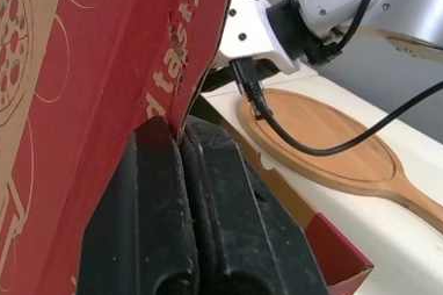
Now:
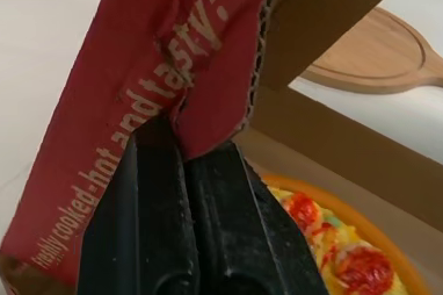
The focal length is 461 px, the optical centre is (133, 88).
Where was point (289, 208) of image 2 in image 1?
hidden
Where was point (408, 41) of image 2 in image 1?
[384, 160]
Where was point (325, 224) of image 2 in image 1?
hidden
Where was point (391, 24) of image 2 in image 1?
[374, 144]
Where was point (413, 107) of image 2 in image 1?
[361, 208]
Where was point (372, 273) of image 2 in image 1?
hidden
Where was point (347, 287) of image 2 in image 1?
hidden
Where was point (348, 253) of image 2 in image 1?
hidden
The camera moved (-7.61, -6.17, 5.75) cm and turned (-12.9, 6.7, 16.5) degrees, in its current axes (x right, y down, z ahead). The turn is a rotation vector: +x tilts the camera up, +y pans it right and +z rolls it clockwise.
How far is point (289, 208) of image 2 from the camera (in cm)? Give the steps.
Match in image 1: hidden, so can't triangulate
Estimated depth ≈ 26.3 cm
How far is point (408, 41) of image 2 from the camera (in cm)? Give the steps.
Match in image 1: (384, 160)
Lens distortion: small
Corrected for the turn = (384, 160) rotated by (12.9, -6.7, -16.5) degrees = (315, -7)
Shift in x = 315 − 408 = -93 px
Pixels from centre = 315 − 133 = 182 px
Depth = (focal length × move right − pixels from centre × move ahead) ÷ shift = (461 × (-7.61) − 182 × 5.75) ÷ (-93) = (-3508.21 − 1046.5) ÷ (-93) = -4554.71 ÷ (-93) = 49.0 cm
